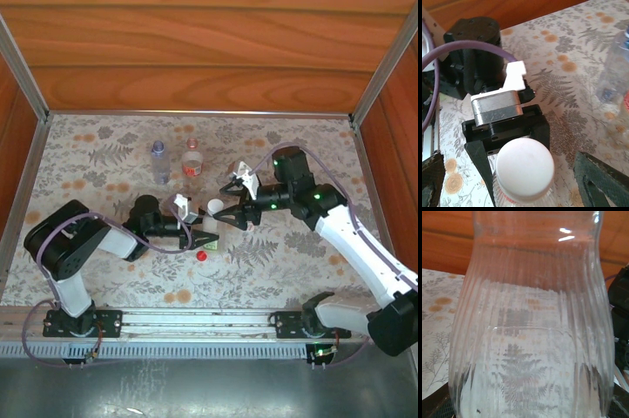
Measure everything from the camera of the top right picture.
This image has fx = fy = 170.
need the TCP aimed at the white cap seen at (525, 168), camera frame up or down?
A: down
B: up
-> A
The white cap seen at (525, 168): left or right of the hand?
A: right
B: left
-> A
